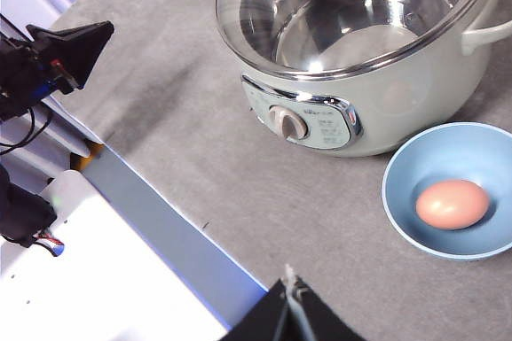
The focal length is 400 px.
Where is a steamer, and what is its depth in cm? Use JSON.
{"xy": [356, 87], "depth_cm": 31.0}
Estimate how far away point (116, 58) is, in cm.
62.5
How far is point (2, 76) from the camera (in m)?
0.377
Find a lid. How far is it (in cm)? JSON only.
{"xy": [356, 26], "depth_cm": 47.5}
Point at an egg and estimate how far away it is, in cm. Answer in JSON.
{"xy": [452, 203], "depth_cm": 33.3}
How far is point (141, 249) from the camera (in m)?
0.468
